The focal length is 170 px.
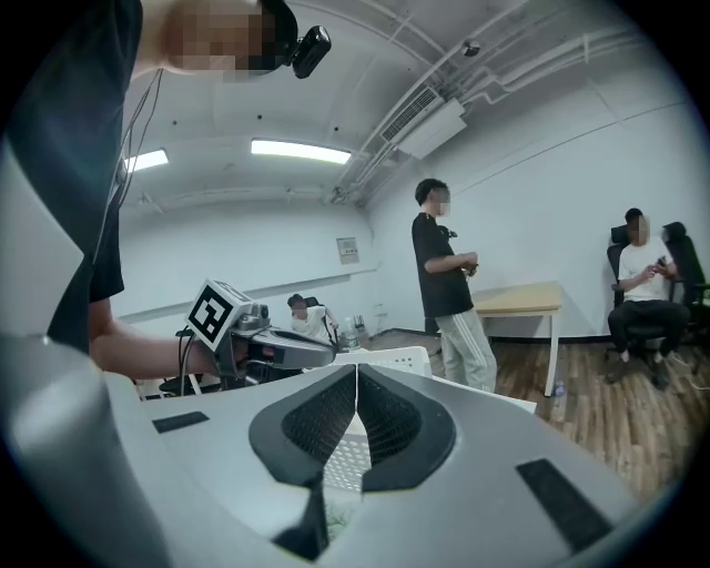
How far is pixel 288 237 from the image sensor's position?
284.0 centimetres

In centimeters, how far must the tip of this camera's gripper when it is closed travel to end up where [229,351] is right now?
14.4

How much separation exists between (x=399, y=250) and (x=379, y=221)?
2.681 feet

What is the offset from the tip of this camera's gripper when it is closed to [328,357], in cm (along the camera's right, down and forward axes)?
(-2.8, 4.2, 9.6)

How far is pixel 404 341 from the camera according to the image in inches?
113.95

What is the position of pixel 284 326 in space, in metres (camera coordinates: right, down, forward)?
(-1.211, 0.730, 2.666)

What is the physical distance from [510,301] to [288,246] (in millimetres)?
3129

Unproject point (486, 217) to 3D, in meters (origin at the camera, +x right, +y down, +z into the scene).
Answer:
(1.649, -0.832, 1.743)

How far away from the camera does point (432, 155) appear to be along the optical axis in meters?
2.13

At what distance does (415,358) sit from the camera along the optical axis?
0.38m

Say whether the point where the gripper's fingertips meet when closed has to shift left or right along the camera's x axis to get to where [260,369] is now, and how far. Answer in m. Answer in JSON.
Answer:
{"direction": "left", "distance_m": 0.113}

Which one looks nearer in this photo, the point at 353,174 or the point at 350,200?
the point at 353,174

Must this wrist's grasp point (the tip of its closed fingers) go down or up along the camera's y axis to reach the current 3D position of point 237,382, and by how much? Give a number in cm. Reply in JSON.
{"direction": "down", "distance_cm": 6.9}

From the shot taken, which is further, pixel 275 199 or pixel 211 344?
pixel 275 199

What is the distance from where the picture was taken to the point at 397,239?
10.154 feet

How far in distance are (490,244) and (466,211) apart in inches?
22.00

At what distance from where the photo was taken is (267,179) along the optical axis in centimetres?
235.1

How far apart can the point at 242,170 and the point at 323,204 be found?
1.64 metres

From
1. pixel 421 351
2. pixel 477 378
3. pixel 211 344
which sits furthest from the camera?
pixel 477 378

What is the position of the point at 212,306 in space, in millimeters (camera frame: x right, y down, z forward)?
(-167, 27, 159)

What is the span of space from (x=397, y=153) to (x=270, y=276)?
3.12 meters

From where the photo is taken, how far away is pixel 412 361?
0.38 m

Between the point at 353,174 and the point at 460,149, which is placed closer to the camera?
the point at 460,149

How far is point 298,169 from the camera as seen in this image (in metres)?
2.45

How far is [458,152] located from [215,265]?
4.01 metres

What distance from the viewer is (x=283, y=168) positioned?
2317 mm

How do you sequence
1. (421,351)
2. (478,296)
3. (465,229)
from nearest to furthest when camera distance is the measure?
(421,351) → (478,296) → (465,229)
